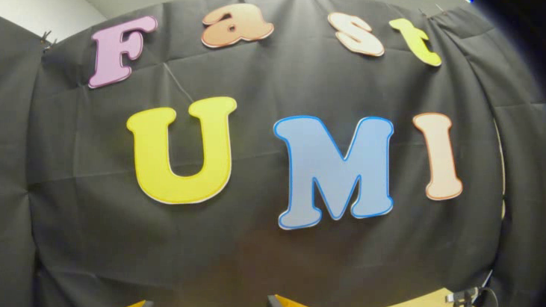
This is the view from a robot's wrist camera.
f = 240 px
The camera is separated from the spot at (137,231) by 62.1 cm.
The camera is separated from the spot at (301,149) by 71.0 cm.
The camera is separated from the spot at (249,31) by 84.7 cm.
